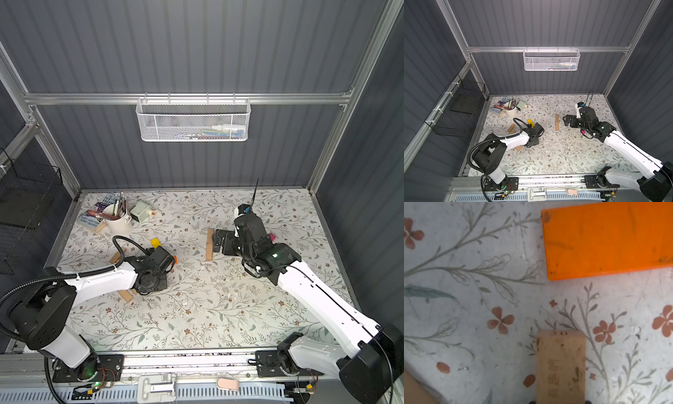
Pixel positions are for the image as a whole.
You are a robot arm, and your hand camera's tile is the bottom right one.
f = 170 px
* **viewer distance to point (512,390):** 9.6 cm
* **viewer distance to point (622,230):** 7.2 cm
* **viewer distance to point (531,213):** 8.9 cm
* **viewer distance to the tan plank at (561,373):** 7.8 cm
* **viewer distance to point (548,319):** 9.1 cm
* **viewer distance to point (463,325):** 9.7 cm
